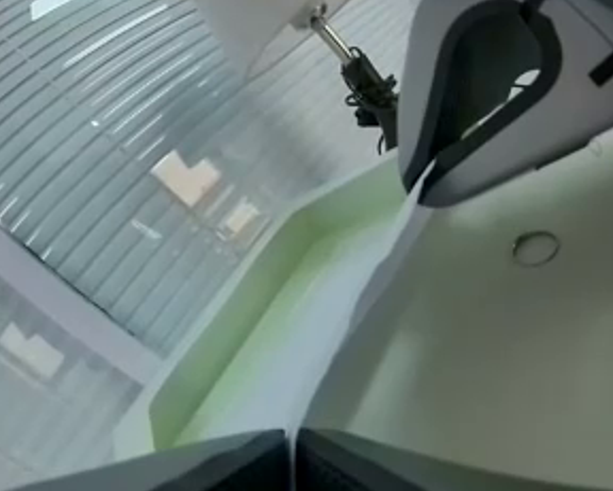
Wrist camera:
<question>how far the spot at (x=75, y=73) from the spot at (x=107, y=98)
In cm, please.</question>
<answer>about 4.8cm</answer>
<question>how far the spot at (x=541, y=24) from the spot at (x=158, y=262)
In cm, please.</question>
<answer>about 34.2cm</answer>
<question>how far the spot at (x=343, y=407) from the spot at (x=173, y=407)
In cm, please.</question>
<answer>about 15.0cm</answer>
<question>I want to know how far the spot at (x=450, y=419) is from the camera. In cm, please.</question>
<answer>about 12.0cm</answer>
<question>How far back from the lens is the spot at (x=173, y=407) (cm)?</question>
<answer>about 22.8cm</answer>
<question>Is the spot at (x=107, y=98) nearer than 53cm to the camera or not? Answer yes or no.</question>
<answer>yes</answer>
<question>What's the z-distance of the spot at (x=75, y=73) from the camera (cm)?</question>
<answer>about 28.4cm</answer>
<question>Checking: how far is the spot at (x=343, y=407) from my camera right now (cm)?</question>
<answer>about 16.3cm</answer>
